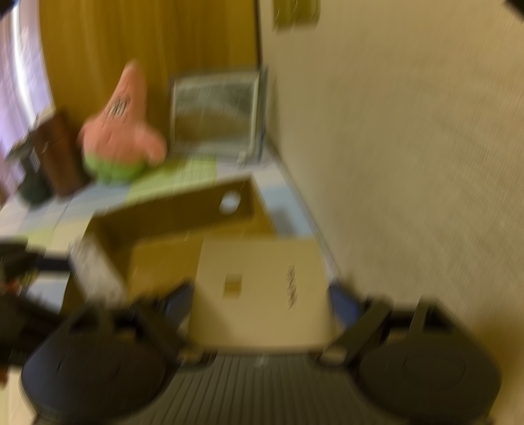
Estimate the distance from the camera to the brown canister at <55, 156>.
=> 37.0 cm.
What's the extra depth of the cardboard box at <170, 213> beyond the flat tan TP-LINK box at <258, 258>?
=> 14.0 cm.
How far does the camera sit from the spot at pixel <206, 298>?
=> 13.3 cm.
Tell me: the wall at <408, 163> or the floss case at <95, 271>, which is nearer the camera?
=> The wall.
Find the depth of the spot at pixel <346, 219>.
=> 22.8 cm.
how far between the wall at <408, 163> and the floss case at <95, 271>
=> 22.5 cm.
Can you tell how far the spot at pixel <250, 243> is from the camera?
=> 16.1 cm.
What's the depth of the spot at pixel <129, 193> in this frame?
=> 40.9 cm.
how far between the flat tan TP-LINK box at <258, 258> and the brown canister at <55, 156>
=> 51.6 cm.
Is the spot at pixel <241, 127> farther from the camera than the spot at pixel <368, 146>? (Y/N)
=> Y.
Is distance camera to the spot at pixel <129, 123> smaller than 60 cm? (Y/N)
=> Y.
